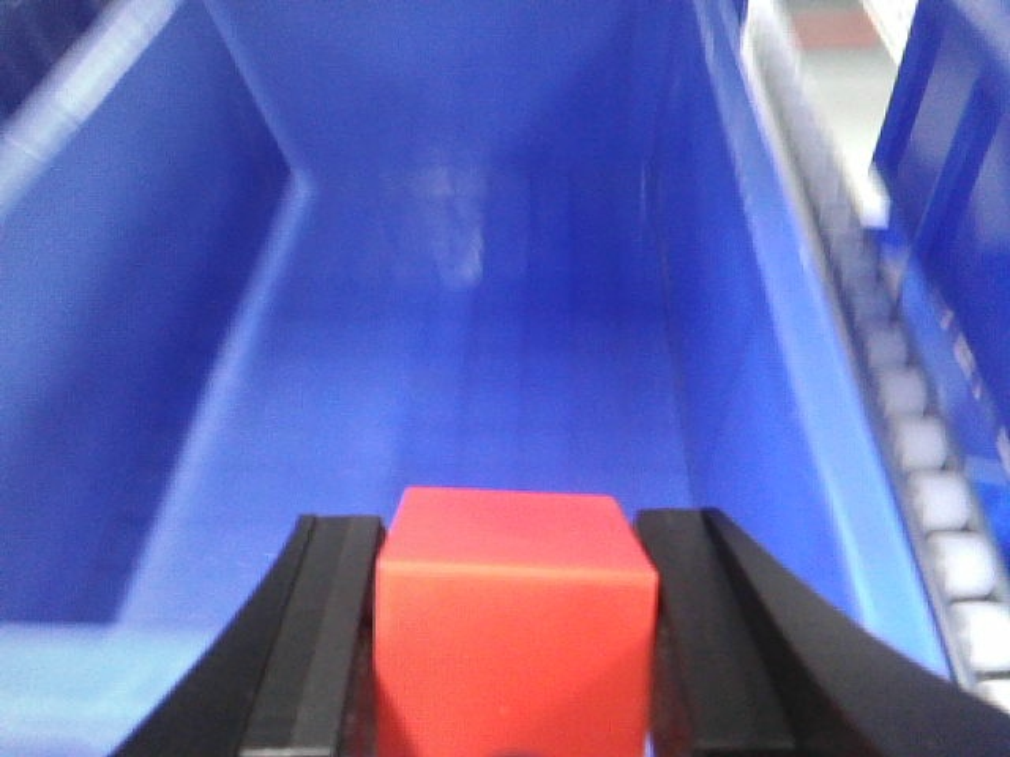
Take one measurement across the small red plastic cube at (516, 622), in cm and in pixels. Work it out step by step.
Real size ≈ 3.3 cm
Endpoints: (374, 622), (657, 622)
Size in the image = 657 − 374 = 283 px
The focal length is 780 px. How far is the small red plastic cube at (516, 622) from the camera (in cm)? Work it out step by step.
Distance from the camera = focal length × real size / size in the image = 780 × 3.3 / 283 = 9.1 cm
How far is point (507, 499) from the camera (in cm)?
11.6
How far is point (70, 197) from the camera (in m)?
0.394
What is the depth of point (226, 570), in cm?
40.1
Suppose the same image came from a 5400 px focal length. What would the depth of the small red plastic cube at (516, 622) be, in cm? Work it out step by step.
Distance from the camera = focal length × real size / size in the image = 5400 × 3.3 / 283 = 63.0 cm
